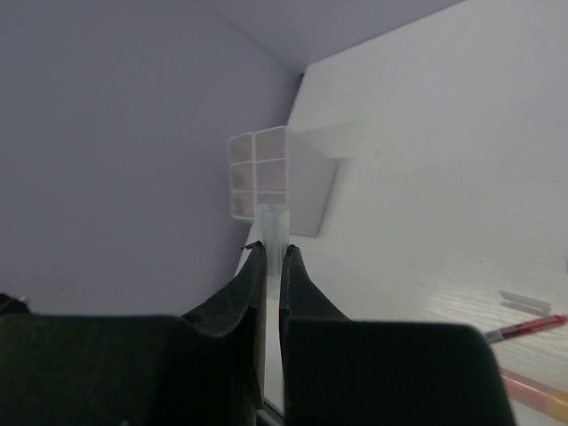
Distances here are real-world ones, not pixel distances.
range the point at (x=4, y=172) to the point at (x=488, y=322):
72.1 cm
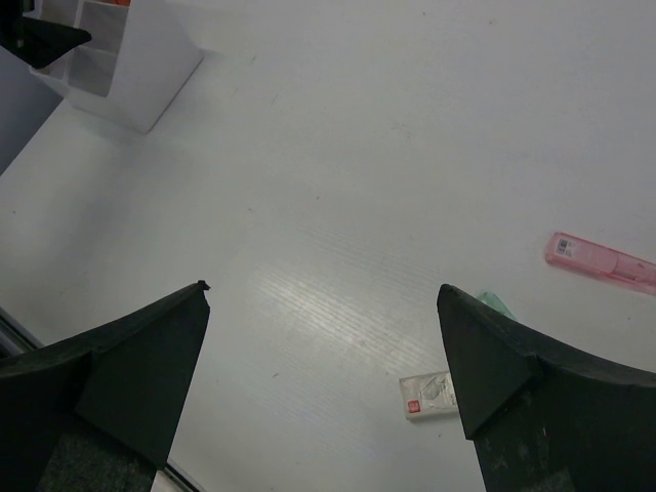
range the point at (x=211, y=91) to the point at (x=502, y=356):
54.0 cm
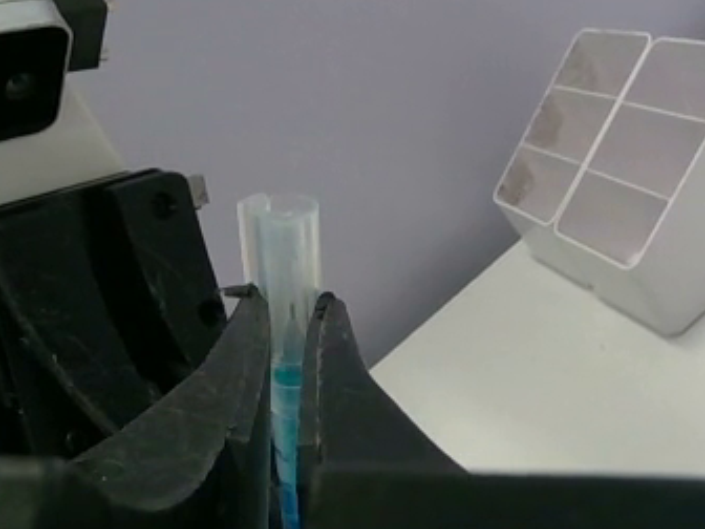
range the point at (x=152, y=475) to the point at (x=676, y=339):
54.9 cm
